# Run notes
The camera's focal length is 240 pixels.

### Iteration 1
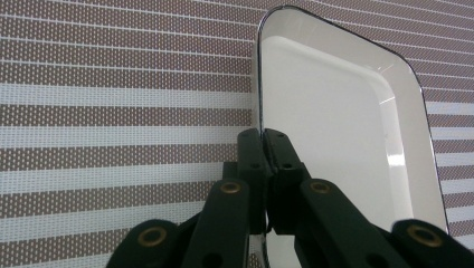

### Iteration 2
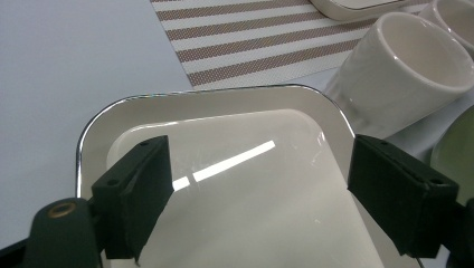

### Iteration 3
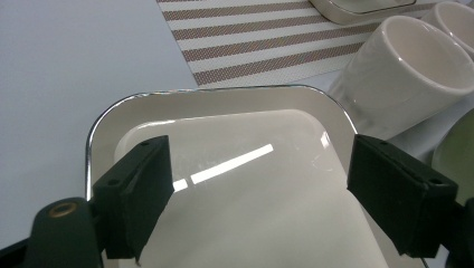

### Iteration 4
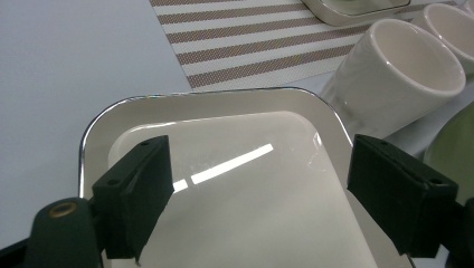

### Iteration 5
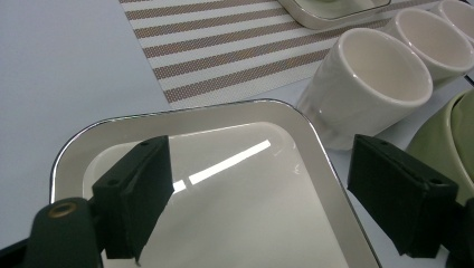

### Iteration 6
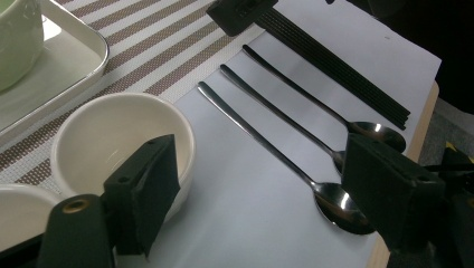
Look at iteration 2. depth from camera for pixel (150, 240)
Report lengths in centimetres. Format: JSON {"result_cm": 12.0}
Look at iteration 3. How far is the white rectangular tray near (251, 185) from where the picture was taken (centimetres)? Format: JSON {"result_cm": 14.5}
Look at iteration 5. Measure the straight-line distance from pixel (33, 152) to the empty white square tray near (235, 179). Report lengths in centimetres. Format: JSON {"result_cm": 12.0}
